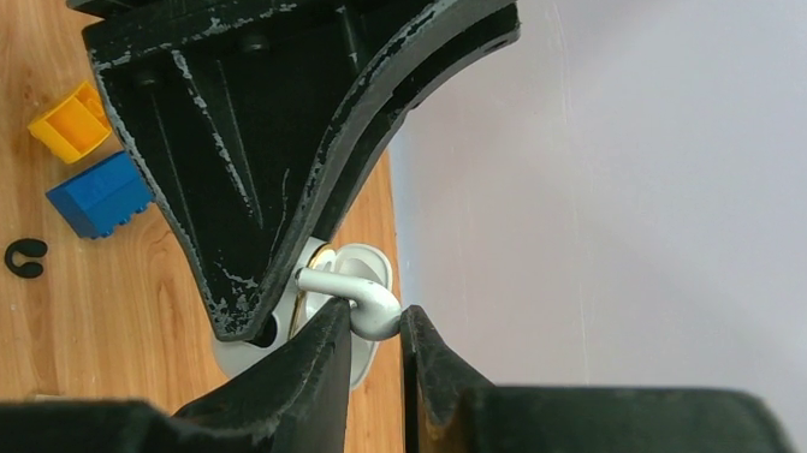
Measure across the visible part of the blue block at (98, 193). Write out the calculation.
Real span ≈ 4.2 cm
Edges: (84, 171), (118, 225)
Span in the image = √((118 − 84)² + (225 − 171)²) = 64 px
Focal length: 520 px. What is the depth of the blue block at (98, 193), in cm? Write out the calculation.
Depth = focal length × real span ÷ span in the image = 520 × 4.2 ÷ 64 = 34.1 cm
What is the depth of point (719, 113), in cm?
51.6
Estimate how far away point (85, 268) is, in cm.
37.5
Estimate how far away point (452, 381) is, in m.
0.086
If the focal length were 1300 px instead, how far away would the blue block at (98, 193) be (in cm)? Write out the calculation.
Depth = focal length × real span ÷ span in the image = 1300 × 4.2 ÷ 64 = 85.3 cm
